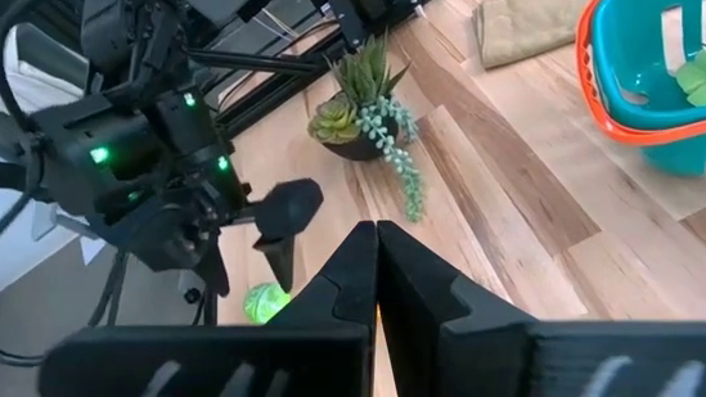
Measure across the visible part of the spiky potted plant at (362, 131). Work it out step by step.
True size ≈ 11.9 cm
Opposite edges: (313, 136), (416, 127)
Size in pixels = sqrt((416 - 313)^2 + (136 - 127)^2) = 103 px
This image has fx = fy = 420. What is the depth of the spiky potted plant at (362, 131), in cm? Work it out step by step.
Distance from the camera = focal length * true size / size in pixels = 420 * 11.9 / 103 = 48.5 cm
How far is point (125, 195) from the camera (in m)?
0.269
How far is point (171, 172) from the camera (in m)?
0.287
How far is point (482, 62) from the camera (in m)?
0.499
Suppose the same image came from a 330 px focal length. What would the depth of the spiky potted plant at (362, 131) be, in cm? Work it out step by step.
Distance from the camera = focal length * true size / size in pixels = 330 * 11.9 / 103 = 38.1 cm
